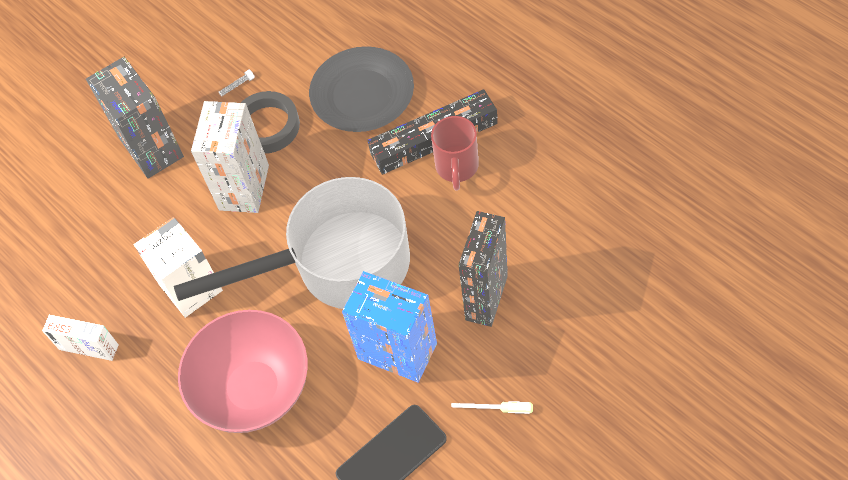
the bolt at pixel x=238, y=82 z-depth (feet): 6.1
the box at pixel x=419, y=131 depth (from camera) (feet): 5.7
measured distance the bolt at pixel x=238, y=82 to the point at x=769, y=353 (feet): 3.0
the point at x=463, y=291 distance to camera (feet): 5.1
